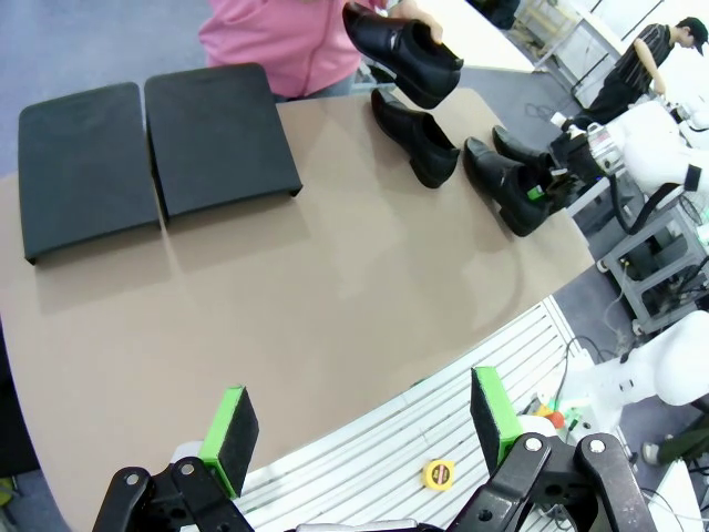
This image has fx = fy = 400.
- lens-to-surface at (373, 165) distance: 78.2 cm
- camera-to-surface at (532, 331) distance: 91.6 cm
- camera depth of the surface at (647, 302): 212.6 cm
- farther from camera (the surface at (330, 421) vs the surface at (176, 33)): the surface at (176, 33)
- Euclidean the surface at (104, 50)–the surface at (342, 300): 218.8 cm
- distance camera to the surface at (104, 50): 171.4 cm
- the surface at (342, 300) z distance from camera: 63.3 cm
